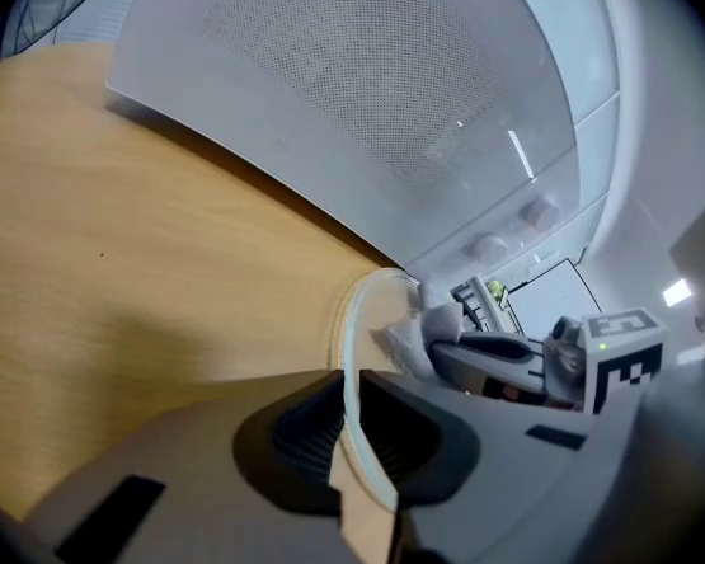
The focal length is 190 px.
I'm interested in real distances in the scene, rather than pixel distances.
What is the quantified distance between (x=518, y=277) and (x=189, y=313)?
2645 millimetres

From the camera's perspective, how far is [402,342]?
6.29 inches

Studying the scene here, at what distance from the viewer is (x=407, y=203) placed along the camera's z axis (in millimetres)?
164

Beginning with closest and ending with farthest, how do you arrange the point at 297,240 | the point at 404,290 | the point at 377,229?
the point at 297,240 → the point at 377,229 → the point at 404,290

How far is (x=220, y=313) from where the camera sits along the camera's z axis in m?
0.088

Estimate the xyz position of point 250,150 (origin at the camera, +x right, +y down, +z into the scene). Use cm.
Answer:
(-7.7, -10.1, 11.8)

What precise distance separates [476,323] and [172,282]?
47.71 inches

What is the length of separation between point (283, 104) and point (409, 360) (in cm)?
21.9

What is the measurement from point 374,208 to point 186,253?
14.8 centimetres

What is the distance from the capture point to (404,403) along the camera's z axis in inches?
2.76

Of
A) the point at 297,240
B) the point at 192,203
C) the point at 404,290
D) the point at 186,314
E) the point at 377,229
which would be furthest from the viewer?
the point at 404,290

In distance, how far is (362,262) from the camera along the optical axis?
0.681 ft

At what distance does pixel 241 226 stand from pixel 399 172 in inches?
5.04

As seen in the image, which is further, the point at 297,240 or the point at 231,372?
the point at 297,240

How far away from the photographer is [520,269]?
169.6cm

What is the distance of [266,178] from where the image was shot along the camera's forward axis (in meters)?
0.161

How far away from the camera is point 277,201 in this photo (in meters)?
0.158

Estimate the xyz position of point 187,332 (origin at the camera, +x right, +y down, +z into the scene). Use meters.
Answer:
(-0.078, 0.024, 0.072)

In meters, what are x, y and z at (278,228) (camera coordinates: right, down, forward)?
(-0.059, -0.044, 0.145)

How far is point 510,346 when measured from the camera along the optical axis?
0.151 metres

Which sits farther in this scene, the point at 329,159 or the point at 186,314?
the point at 329,159

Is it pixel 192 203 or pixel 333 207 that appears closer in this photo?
pixel 192 203

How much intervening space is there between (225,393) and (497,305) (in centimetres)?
151.0
